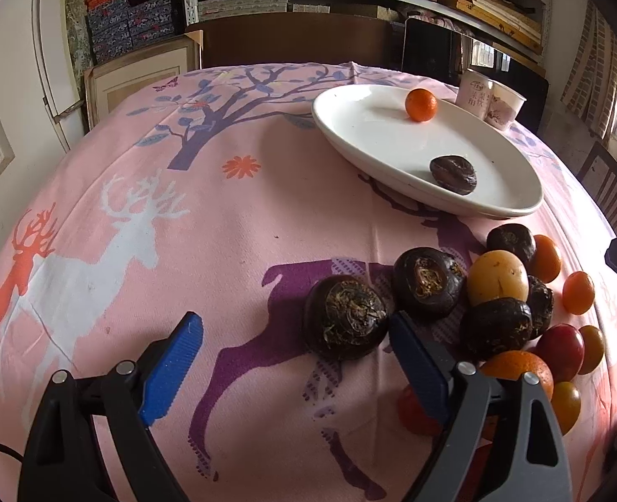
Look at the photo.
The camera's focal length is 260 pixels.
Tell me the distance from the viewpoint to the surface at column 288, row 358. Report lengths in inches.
4.6
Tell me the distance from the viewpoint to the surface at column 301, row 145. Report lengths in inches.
9.0
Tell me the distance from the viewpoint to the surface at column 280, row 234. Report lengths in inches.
6.4
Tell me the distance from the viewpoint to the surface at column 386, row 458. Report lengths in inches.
3.4
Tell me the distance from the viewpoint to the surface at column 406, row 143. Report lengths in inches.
9.4
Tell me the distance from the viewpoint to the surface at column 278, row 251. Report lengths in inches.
6.1
